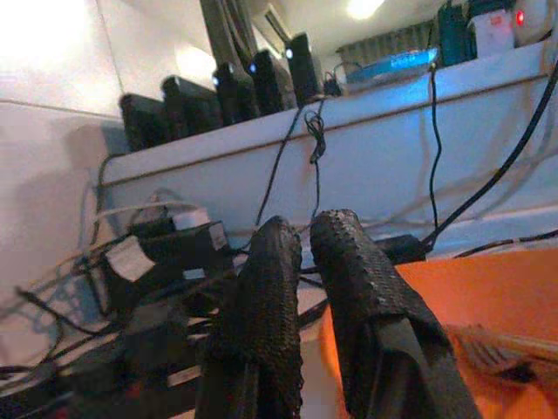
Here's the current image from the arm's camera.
(1) What's the z-distance of point <224, 71> from the camera in inches? Leave out the unit.
Solution: 22.3
(2) So how far away from us is point <26, 325> in this picture in inches? Leave out the unit.
Solution: 16.9
(3) What's the z-distance of point <275, 148> from the camera in inches? Leave out the unit.
Solution: 19.7
(4) Tell me the distance from the viewpoint to point <25, 143>. Measure in inches. Leave out the unit.
Solution: 18.9
(5) For this image, determine the depth of point <415, 159>. Measure in inches. Leave out the unit.
Solution: 17.8
